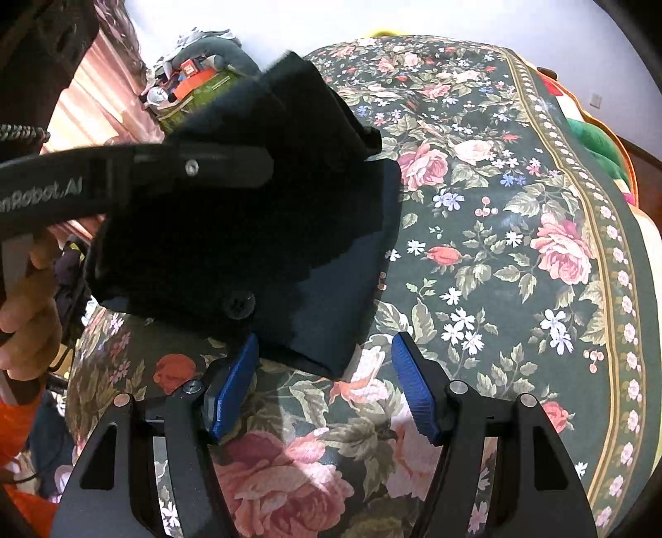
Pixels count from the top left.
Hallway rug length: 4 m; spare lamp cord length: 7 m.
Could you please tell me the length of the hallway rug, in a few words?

4 m

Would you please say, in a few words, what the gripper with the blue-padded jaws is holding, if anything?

Nothing between its jaws.

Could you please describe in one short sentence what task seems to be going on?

Someone seems to be folding or handling a dark piece of fabric on a bed using hand-held grippers.

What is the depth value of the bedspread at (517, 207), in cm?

14.5 cm

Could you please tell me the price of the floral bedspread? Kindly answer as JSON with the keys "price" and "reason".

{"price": null, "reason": "The price can't be told from the photo."}

